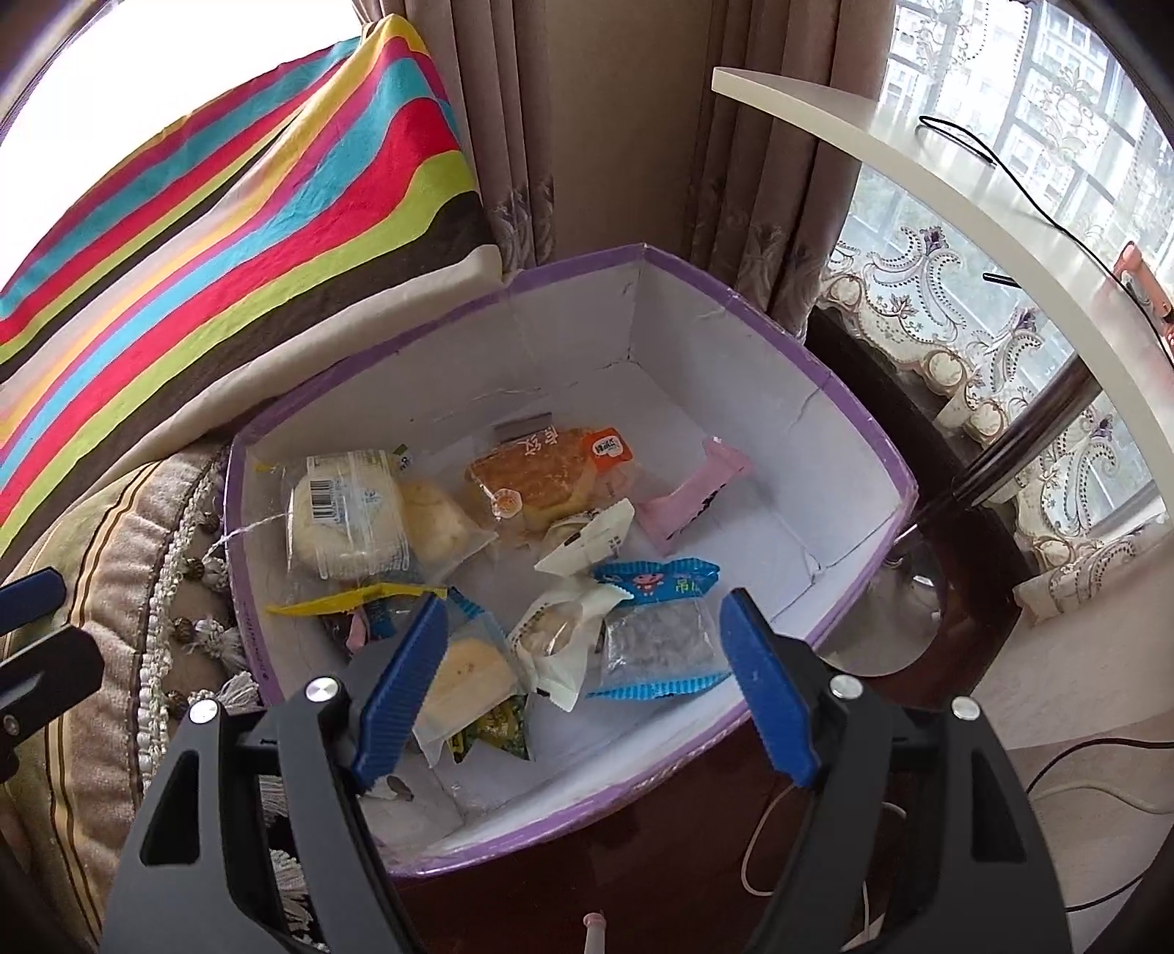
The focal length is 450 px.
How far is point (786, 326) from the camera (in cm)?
73.2
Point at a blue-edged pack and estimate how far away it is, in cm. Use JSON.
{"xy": [657, 632], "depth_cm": 23.8}
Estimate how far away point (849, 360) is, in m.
0.931
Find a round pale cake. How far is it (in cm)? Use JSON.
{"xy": [345, 514], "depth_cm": 20.9}
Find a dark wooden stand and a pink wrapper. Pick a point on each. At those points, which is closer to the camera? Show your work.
Dark wooden stand: pixel (661, 867), depth ~ 57.7 cm
Pink wrapper: pixel (690, 500), depth ~ 29.1 cm
Depths: 29.1 < 57.7
Closer to the camera: pink wrapper
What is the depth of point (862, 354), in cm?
88.6
